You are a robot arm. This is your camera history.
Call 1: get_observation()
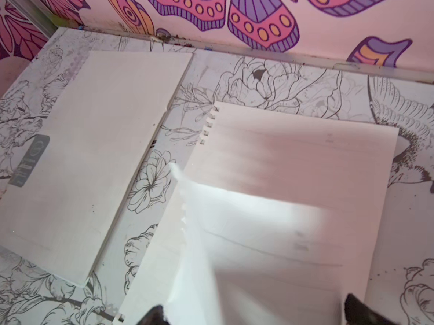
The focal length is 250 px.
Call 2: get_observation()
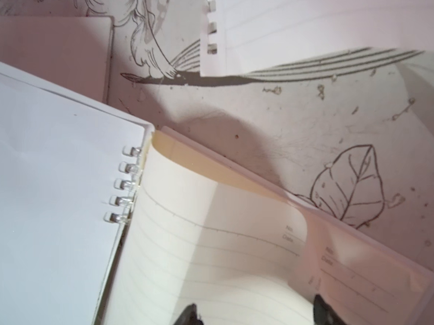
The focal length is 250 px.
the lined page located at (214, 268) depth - 4.8 inches
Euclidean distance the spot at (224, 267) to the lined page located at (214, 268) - 0.2 inches
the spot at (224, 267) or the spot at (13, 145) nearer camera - the spot at (224, 267)
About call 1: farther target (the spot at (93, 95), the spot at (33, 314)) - the spot at (93, 95)
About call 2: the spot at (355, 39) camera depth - 3.8 inches
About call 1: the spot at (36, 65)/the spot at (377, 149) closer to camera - the spot at (377, 149)
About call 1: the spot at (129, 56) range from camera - 14.9 inches
